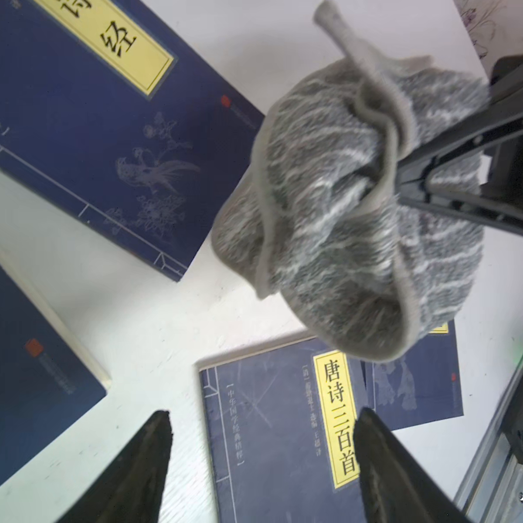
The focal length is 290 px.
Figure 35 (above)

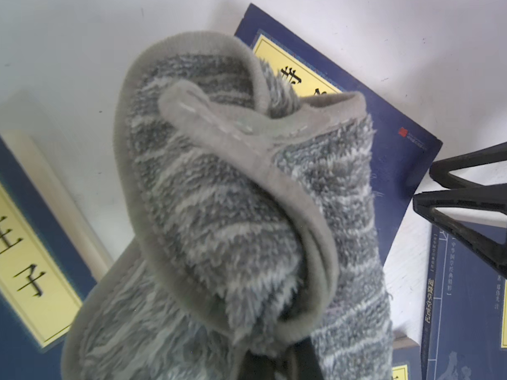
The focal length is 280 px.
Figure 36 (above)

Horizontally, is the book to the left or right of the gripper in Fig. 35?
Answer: Left
